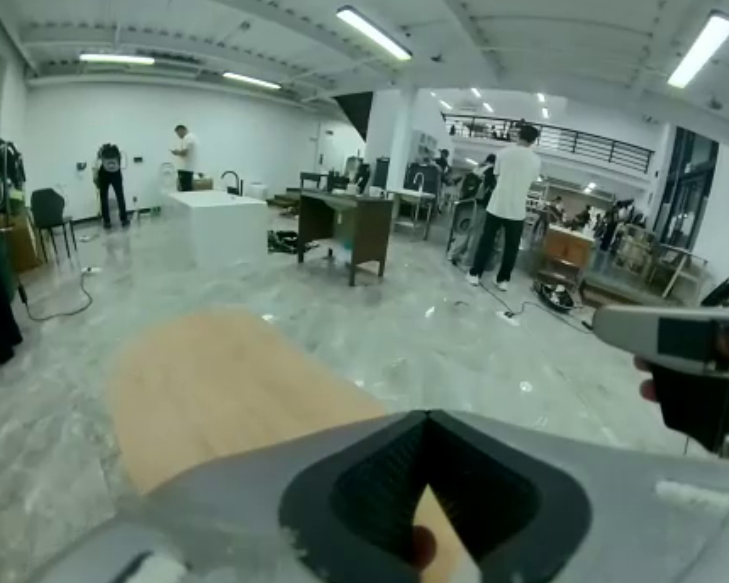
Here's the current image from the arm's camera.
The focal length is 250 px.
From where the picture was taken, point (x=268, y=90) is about 4.24 m away.
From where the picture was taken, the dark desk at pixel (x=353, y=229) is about 1.94 m away.
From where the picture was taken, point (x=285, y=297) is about 1.90 m away.
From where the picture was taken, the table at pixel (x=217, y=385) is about 0.57 m away.
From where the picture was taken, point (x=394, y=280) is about 2.33 m away.
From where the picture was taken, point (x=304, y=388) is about 0.59 m away.
